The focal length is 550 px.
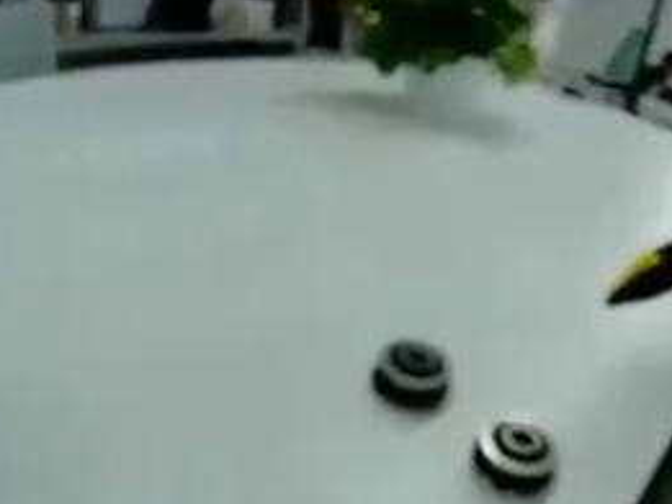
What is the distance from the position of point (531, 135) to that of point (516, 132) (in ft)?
0.12

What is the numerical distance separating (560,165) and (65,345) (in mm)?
756

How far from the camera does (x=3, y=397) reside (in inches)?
9.92

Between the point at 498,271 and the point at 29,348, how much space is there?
36.0 centimetres

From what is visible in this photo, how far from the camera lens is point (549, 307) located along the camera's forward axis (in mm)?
405

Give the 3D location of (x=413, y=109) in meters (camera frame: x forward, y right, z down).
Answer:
(0.976, 0.134, -0.263)

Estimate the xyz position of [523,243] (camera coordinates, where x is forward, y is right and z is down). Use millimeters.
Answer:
(509, 180, -10)

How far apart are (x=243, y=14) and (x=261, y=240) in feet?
7.78

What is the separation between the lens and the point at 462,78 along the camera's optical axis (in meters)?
0.90

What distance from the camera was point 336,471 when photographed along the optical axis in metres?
0.24

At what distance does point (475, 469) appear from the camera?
250mm

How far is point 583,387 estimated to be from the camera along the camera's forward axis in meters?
0.32

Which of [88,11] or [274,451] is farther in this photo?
[88,11]

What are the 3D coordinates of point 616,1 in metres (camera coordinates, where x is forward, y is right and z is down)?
(4.193, 2.429, -2.392)

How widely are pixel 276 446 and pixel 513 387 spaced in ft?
0.49

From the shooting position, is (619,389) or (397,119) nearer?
(619,389)

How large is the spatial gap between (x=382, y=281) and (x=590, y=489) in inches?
8.56

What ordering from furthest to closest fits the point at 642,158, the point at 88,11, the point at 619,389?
the point at 88,11 > the point at 642,158 > the point at 619,389

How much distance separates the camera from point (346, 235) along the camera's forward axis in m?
0.47

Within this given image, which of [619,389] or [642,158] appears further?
[642,158]

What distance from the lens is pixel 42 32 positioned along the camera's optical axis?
1.08m

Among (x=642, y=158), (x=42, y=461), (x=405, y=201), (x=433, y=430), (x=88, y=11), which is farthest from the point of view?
(x=88, y=11)

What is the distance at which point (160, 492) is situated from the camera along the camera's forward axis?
218 mm
